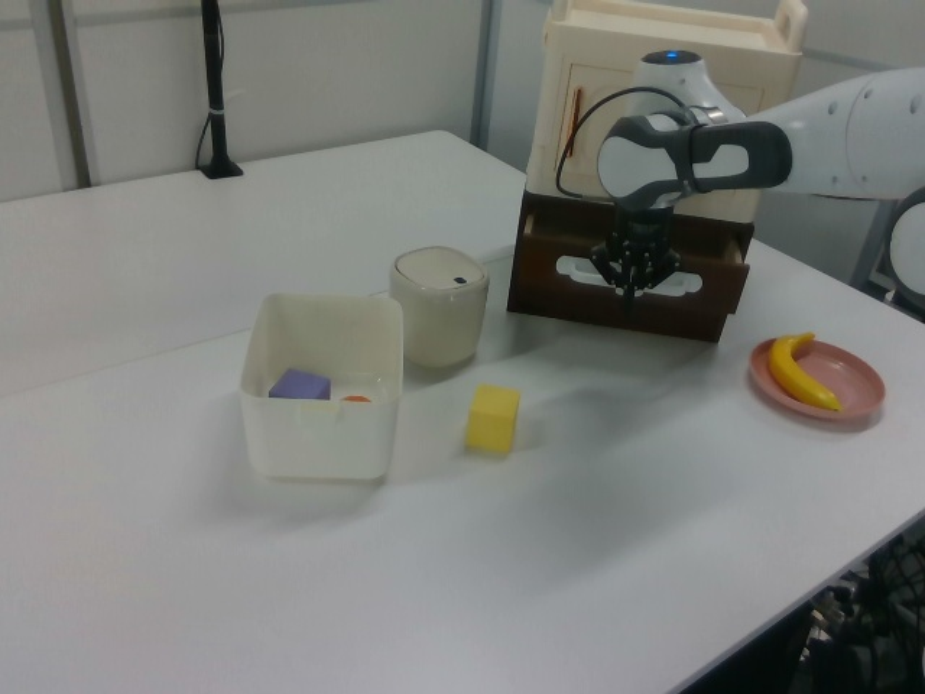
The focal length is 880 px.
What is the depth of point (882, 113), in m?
0.714
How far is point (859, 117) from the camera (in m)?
0.734
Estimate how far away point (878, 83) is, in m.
0.736
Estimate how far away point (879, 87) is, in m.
0.730
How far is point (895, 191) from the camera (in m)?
0.738
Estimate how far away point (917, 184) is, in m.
0.713
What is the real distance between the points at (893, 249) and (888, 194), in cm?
11.2
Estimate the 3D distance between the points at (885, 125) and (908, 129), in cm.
2.1
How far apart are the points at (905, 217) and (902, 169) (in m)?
0.084
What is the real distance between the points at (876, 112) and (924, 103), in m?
0.040
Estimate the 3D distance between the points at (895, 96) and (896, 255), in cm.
14.6
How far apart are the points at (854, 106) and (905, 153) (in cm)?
6.8
